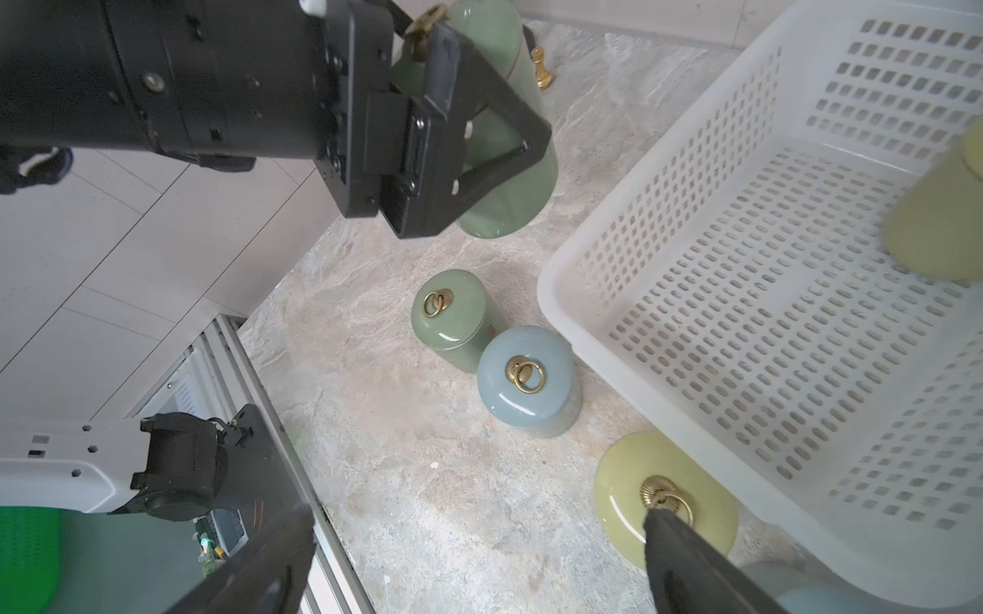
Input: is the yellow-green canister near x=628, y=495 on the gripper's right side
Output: Yes.
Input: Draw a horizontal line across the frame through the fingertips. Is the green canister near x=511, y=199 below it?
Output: No.
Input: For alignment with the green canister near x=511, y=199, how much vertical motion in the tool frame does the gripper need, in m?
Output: 0.059 up
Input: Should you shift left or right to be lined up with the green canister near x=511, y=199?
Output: right
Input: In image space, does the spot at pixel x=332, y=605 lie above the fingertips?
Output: No.
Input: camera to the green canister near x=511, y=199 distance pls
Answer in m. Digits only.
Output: 0.194
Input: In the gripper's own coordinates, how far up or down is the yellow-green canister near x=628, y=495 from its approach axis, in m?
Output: 0.103 down
